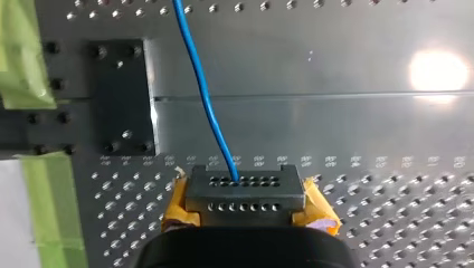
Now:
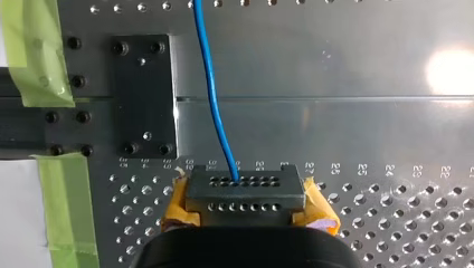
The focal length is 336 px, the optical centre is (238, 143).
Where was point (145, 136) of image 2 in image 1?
[125, 135]
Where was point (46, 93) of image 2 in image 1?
[27, 95]
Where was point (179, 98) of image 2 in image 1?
[157, 98]
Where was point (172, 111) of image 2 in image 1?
[150, 110]
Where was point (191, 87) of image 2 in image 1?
[168, 88]
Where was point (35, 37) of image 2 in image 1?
[14, 43]
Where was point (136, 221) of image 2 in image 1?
[120, 216]
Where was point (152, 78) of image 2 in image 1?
[129, 80]
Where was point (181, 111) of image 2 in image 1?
[159, 110]
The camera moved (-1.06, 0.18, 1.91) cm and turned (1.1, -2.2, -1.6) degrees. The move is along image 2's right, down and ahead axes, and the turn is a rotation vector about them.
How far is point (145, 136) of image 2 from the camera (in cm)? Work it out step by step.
Same point in image 1: (125, 135)
Lens distortion: small
Without the rotation = (125, 135) rotated by (-1.1, 2.2, 1.6) degrees = (139, 139)
Parallax in x = 139 - 145 = -6 px, too small to triangulate
Depth by eye: about 28.1 cm
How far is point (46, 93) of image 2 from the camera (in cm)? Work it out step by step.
Same point in image 1: (27, 95)
Lens distortion: small
Without the rotation = (27, 95) rotated by (-1.1, 2.2, 1.6) degrees = (46, 97)
Parallax in y = 97 - 93 = 4 px, too small to triangulate
Depth by eye: about 28.6 cm
